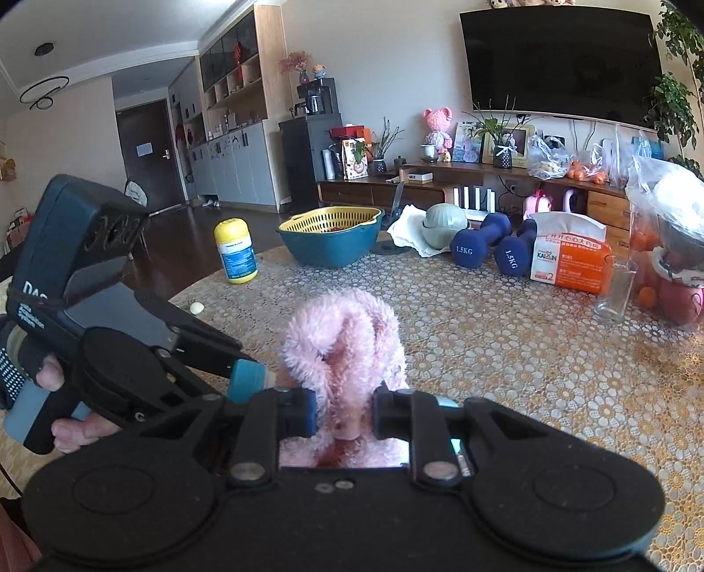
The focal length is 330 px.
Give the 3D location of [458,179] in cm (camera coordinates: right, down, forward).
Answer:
(70.1, -75.6, 186.9)

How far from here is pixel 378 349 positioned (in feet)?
0.379

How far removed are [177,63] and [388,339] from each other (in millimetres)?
5402

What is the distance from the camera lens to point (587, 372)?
0.912ft

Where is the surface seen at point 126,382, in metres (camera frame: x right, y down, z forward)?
(-0.088, 0.033, 0.107)

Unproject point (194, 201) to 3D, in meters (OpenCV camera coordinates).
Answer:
(-2.542, -1.651, 4.907)

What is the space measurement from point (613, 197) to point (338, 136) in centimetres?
209.5

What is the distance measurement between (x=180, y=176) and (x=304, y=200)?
3.396 metres

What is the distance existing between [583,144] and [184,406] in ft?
6.856

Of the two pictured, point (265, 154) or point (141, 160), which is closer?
point (265, 154)

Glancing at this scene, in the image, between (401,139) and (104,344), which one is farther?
(401,139)

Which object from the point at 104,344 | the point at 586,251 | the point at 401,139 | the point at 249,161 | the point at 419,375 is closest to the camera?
the point at 104,344

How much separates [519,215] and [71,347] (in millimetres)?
2127

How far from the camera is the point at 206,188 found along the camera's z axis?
4519 mm

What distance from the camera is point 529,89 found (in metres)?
1.363

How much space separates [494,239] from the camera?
1.856ft

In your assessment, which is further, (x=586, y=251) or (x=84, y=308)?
(x=586, y=251)

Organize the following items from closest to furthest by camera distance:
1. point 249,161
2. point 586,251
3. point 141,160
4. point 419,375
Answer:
1. point 419,375
2. point 586,251
3. point 249,161
4. point 141,160

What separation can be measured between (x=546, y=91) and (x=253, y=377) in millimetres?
2023

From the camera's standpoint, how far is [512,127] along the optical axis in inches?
62.23

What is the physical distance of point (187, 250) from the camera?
110.65 inches

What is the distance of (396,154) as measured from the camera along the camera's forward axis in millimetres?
2342

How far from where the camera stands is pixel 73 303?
114mm
